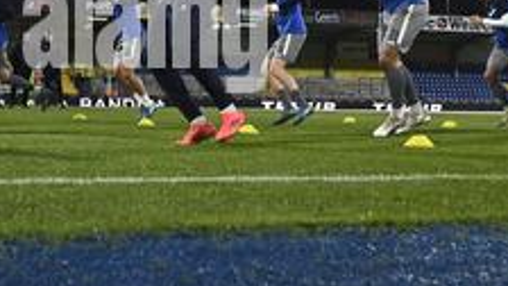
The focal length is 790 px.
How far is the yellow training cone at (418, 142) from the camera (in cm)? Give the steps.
Opposite edges: (403, 143), (434, 144)
True span: about 27.7 cm
Span in pixels = sqrt((434 - 403)^2 + (144 - 143)^2) = 31 px
Depth = focal length * true span / span in pixels = 790 * 27.7 / 31 = 705.9 cm
